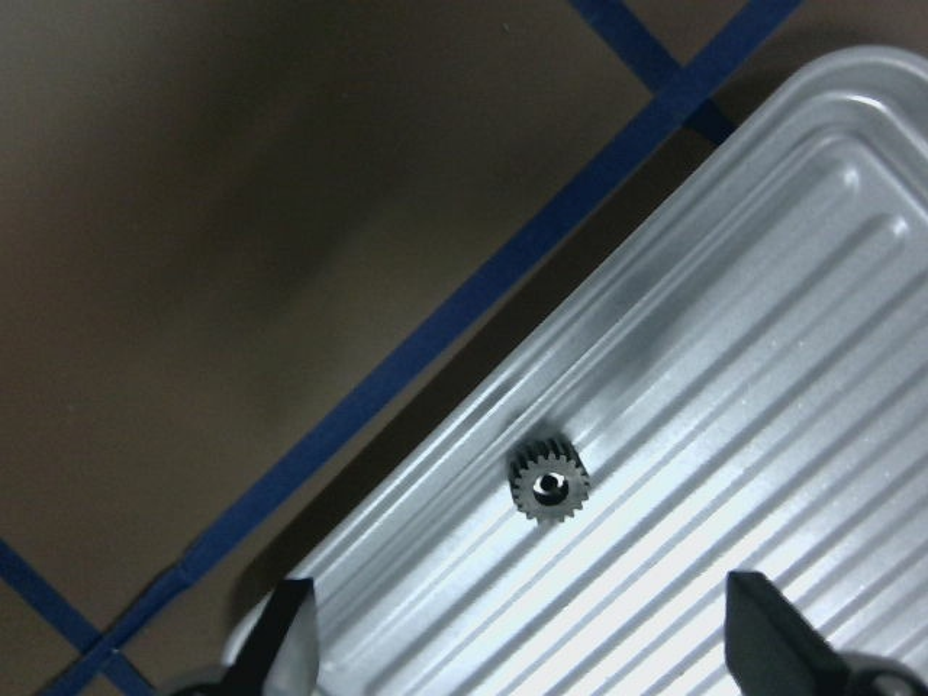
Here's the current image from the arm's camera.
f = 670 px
What is the forward (approach-axis) distance from the jaw tips to the small dark toothed bearing gear in cm? 3.3 cm
sideways and vertical correction to aim the gripper at the small dark toothed bearing gear in cm? Right by 1.1 cm, up by 1.7 cm
